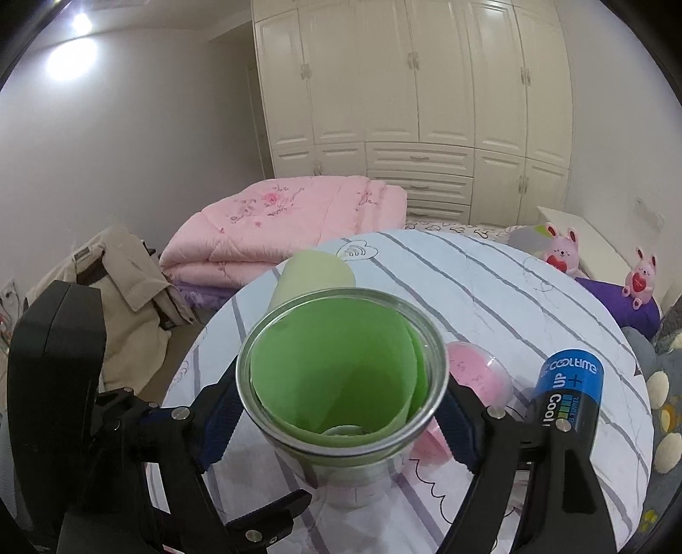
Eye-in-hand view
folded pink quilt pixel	(281, 230)
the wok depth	can't see any wok
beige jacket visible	yes
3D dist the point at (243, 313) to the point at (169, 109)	2750 mm
